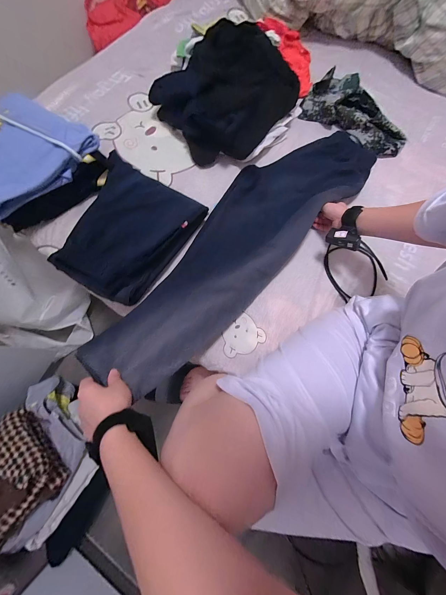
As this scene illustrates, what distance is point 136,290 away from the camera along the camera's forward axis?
1.764ft

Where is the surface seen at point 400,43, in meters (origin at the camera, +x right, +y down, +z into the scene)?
(0.654, -0.940, 0.740)

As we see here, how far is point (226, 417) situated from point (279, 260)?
39.4 centimetres

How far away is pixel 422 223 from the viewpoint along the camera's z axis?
0.962 feet

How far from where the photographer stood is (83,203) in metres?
0.64

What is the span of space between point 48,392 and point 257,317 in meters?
0.77

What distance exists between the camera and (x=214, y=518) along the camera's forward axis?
0.748 ft

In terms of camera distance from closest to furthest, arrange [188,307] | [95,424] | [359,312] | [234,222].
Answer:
[95,424] → [359,312] → [188,307] → [234,222]

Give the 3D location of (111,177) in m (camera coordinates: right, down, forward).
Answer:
(-0.303, -0.333, 0.609)

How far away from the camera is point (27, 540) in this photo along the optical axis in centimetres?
68.1

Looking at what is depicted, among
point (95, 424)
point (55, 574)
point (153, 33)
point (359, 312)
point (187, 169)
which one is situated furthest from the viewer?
point (153, 33)

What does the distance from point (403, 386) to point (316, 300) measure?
1.039 feet

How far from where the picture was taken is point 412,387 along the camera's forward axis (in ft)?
0.86

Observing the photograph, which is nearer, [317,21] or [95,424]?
[95,424]

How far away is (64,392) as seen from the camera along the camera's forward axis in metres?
0.90

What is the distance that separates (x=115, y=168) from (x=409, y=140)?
910mm

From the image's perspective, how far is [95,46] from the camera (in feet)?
3.78

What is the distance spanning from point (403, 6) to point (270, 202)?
0.82 m

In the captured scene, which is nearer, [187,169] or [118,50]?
[187,169]

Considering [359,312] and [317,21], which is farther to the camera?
[317,21]

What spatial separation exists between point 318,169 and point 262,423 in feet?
2.22

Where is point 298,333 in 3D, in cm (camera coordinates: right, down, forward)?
(13.8, 6.2, 41.7)

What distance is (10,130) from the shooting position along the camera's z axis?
507 mm
